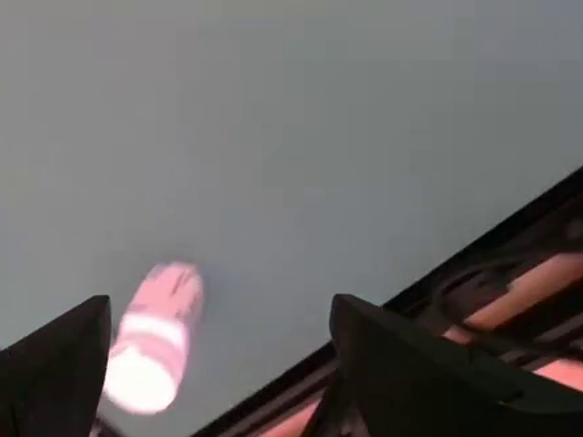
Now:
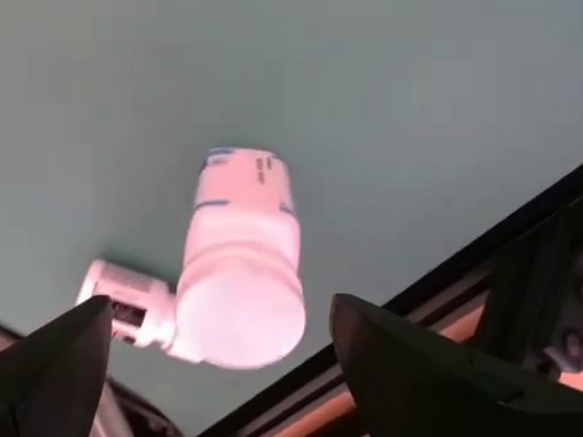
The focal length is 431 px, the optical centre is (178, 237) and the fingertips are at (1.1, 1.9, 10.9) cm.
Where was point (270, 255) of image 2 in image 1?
[163, 345]
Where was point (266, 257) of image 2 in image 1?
[160, 346]
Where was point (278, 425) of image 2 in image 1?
out of view
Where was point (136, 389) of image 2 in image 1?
[112, 422]
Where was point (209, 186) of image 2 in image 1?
[141, 294]
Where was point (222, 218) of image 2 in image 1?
[139, 319]
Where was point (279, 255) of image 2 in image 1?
[171, 349]
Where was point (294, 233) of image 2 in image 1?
[183, 334]
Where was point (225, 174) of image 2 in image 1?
[152, 287]
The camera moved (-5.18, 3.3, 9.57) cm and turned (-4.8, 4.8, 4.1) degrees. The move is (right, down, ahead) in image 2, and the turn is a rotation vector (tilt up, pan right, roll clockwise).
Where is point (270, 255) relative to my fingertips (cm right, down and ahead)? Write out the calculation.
Same point in image 1: (163, 345)
Lens distortion: small
Corrected for the turn = (163, 345) rotated by (4.8, -4.8, -4.1) degrees = (134, 310)
Disparity in x = 134 - 270 = -136 px
Pixels from centre = 134 - 178 = -44 px
Depth = (focal length * move right - pixels from centre * move ahead) / disparity = (431 * (-5.18) - (-44) * 9.57) / (-136) = (-2232.58 - (-421.08)) / (-136) = -1811.5 / (-136) = 13.3 cm
Right of the camera = (x - centre x) * depth / focal length = (270 - 178) * 13.3 / 431 = 2.8 cm
Down from the camera = (y - centre y) * depth / focal length = (255 - 237) * 13.3 / 431 = 0.6 cm
Offset = (right, down, depth) - fingertips = (2.8, 0.6, 13.3) - (1.1, 1.9, 10.9) = (1.7, -1.3, 2.4) cm
Between the fingers? no
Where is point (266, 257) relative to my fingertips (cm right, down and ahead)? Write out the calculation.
Same point in image 1: (160, 346)
Lens distortion: small
Corrected for the turn = (160, 346) rotated by (4.8, -4.8, -4.1) degrees = (131, 311)
Disparity in x = 131 - 266 = -135 px
Pixels from centre = 131 - 178 = -47 px
Depth = (focal length * move right - pixels from centre * move ahead) / disparity = (431 * (-5.18) - (-47) * 9.57) / (-135) = (-2232.58 - (-449.79)) / (-135) = -1782.79 / (-135) = 13.2 cm
Right of the camera = (x - centre x) * depth / focal length = (266 - 178) * 13.2 / 431 = 2.7 cm
Down from the camera = (y - centre y) * depth / focal length = (257 - 237) * 13.2 / 431 = 0.6 cm
Offset = (right, down, depth) - fingertips = (2.7, 0.6, 13.2) - (1.1, 1.9, 10.9) = (1.6, -1.3, 2.3) cm
Between the fingers? no
